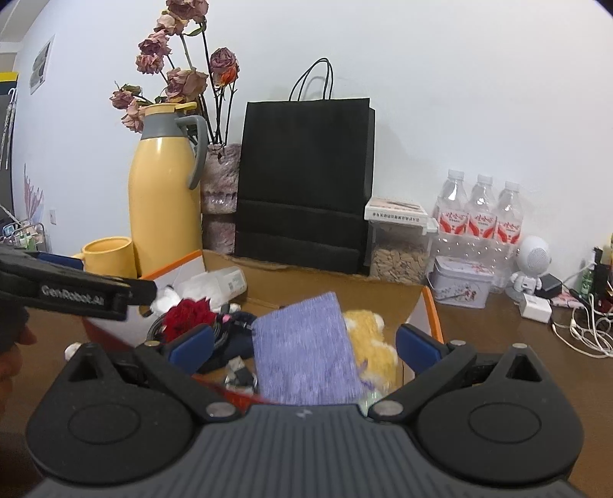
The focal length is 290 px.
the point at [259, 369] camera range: 0.25 m
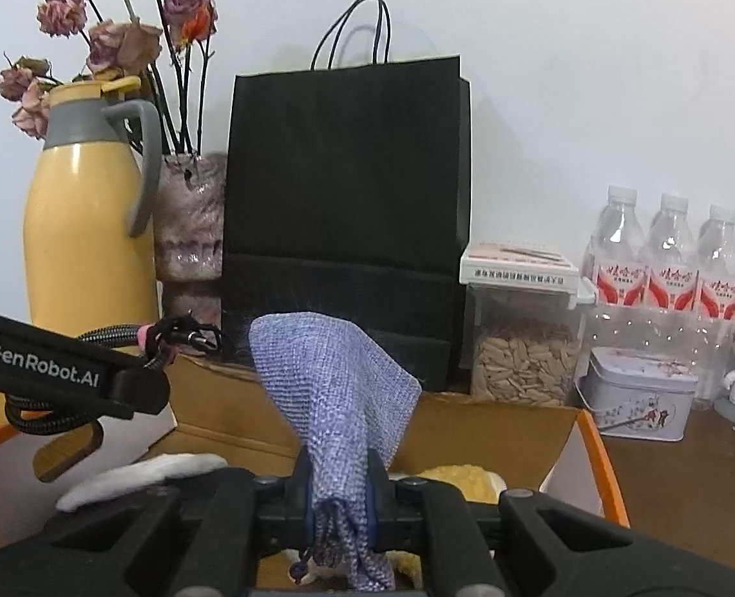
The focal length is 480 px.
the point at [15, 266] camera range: 0.79 m
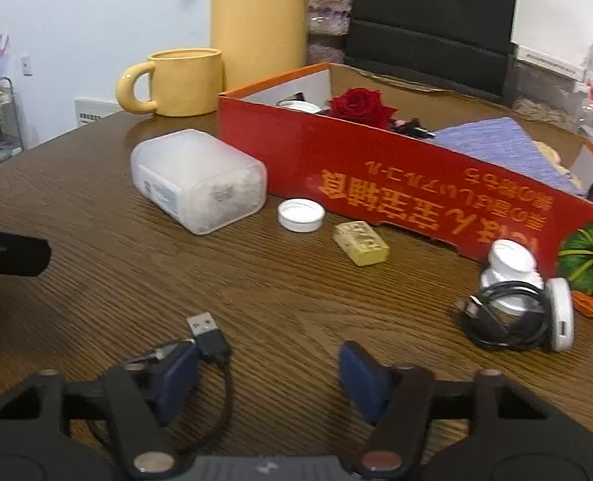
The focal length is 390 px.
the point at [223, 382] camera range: 0.16 m
